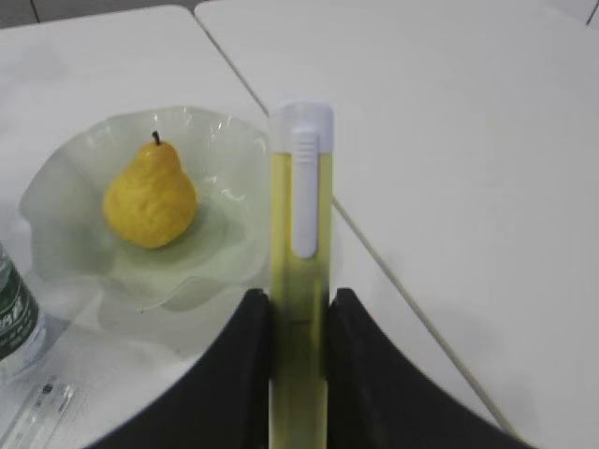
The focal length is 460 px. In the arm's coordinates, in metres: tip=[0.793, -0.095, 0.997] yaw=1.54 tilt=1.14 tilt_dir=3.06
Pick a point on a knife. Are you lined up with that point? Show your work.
Knife: at (299, 234)
Spot straight below the gripper: (297, 302)
Gap right in the image ≈ -0.002 m
Gap up in the image ≈ 0.003 m
Image right, in the arm's axes = (cos(yaw), sin(yaw)) = (cos(1.54), sin(1.54)) = (0.031, 1.000)
Image up, in the arm's axes = (-sin(yaw), cos(yaw)) = (-1.000, 0.031)
Move = gap right × image right + gap up × image up = -0.002 × (0.031, 1.000) + 0.003 × (-1.000, 0.031) = (-0.003, -0.002) m
Target = tip + move = (0.793, -0.095) + (-0.003, -0.002) = (0.790, -0.097) m
Length of the move = √((-0.003)² + (-0.002)²) = 0.004 m
Lined up (within 0.02 m)? 0.004 < 0.02, so yes
